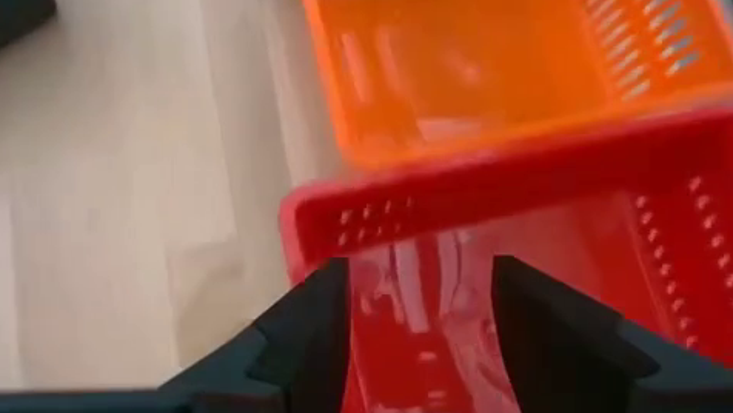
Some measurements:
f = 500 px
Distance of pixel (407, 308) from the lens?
0.331 m.
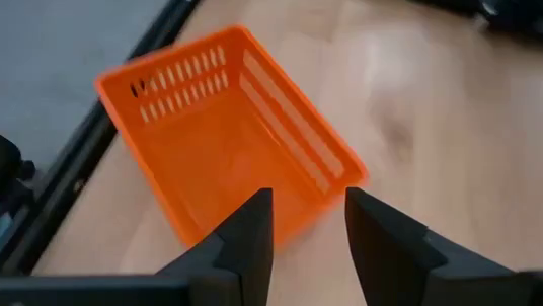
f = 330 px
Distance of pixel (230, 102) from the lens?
0.277 m.
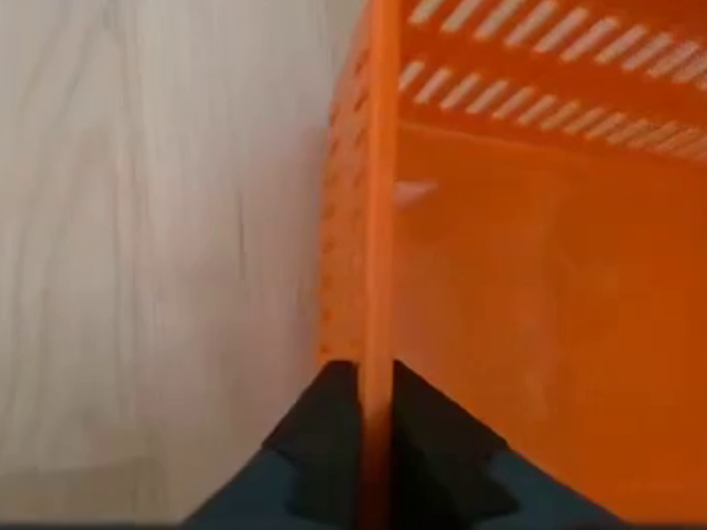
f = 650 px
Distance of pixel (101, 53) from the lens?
0.143 m.
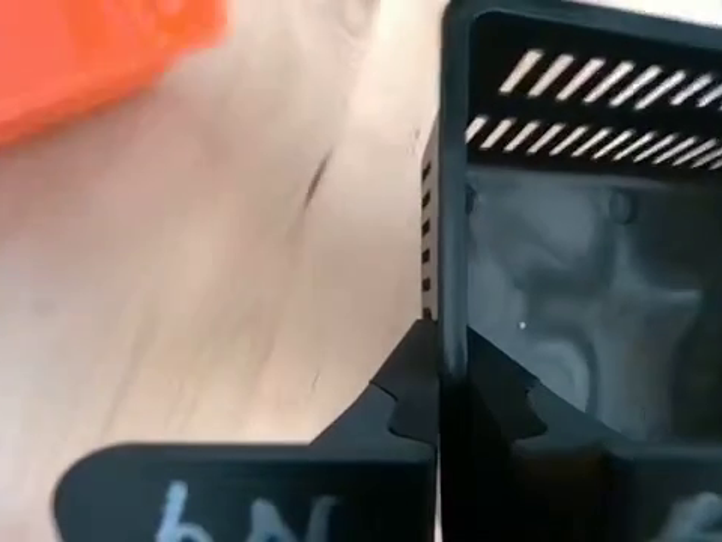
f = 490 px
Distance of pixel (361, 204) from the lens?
0.206 m.
